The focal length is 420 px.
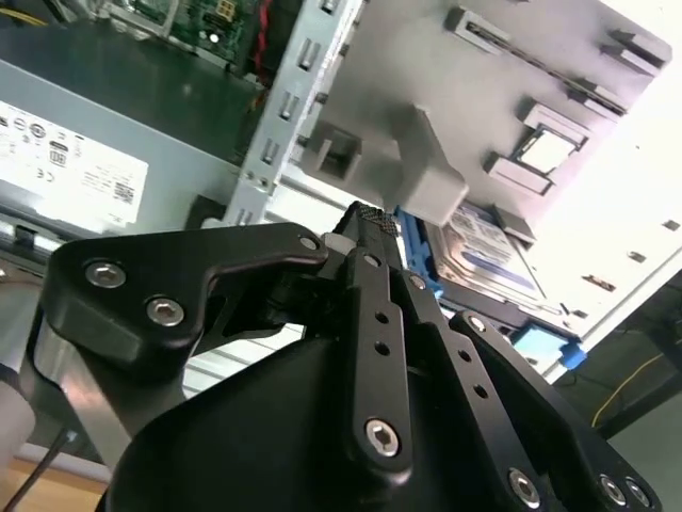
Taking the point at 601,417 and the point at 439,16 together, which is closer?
the point at 439,16

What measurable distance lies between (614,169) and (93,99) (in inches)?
15.35

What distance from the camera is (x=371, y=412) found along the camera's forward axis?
2.63 inches

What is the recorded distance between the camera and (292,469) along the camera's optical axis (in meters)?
0.06

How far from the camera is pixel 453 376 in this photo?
8.6 centimetres

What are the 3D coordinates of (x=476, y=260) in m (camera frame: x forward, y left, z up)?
(0.276, -0.090, -0.004)

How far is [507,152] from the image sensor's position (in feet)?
1.14

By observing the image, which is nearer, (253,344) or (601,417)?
(253,344)

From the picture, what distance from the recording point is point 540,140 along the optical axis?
13.04 inches

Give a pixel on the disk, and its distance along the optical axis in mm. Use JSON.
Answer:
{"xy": [485, 257], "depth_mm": 288}

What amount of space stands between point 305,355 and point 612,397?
2.06 m

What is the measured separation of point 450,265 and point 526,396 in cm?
15.9

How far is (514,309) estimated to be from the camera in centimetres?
25.0

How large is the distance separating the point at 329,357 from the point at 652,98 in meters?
0.38

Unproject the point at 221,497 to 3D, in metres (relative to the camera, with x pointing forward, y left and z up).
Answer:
(0.053, 0.015, -0.031)

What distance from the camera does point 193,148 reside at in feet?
0.66

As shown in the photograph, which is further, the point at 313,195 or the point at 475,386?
the point at 313,195

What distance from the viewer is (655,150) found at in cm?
35.2
